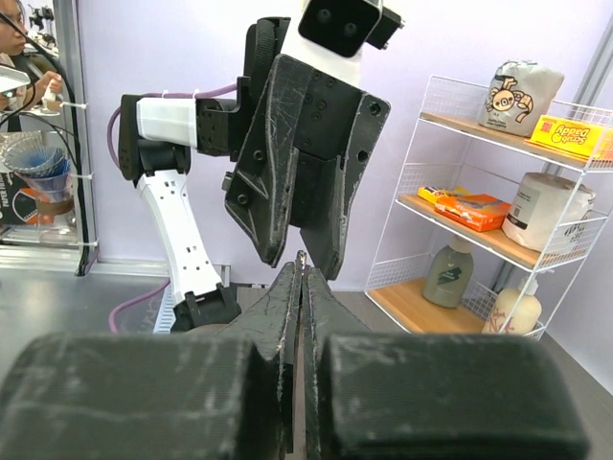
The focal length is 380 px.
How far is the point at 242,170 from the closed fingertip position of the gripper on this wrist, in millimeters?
112

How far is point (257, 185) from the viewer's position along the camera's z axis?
0.747ft

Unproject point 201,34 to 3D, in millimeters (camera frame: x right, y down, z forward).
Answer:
(-183, -336, 642)

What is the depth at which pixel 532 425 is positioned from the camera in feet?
0.098

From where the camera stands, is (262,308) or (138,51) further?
(138,51)

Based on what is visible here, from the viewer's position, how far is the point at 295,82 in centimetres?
21.9

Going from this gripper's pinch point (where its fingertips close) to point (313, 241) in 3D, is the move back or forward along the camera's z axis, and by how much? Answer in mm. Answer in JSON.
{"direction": "forward", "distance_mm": 67}

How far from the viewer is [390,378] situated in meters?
0.032

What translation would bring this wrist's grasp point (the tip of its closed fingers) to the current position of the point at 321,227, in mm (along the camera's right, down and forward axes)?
(10, -19, 63)

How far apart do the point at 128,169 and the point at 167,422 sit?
580 mm

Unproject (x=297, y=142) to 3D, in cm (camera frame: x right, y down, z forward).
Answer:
(-0.7, -5.6, 23.9)

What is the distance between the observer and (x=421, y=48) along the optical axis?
0.707 metres

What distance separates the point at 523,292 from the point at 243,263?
0.571m

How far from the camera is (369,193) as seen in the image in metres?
0.833

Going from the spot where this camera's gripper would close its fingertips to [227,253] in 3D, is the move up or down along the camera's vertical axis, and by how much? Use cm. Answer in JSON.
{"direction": "down", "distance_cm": 3.6}

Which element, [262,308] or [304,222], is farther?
[304,222]

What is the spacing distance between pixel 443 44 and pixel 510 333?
0.563m

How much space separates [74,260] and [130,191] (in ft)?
0.678

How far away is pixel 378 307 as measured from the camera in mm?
830

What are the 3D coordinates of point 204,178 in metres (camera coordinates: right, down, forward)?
(-0.212, -0.104, 0.769)

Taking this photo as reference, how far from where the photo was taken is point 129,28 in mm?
620

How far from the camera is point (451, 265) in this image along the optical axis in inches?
31.65

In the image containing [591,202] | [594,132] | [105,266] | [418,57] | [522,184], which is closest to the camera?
[594,132]

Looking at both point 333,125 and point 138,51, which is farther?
point 138,51

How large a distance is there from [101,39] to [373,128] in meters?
0.603

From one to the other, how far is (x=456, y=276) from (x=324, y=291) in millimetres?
771

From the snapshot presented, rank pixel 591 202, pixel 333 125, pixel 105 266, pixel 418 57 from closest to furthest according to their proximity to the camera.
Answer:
1. pixel 333 125
2. pixel 591 202
3. pixel 418 57
4. pixel 105 266
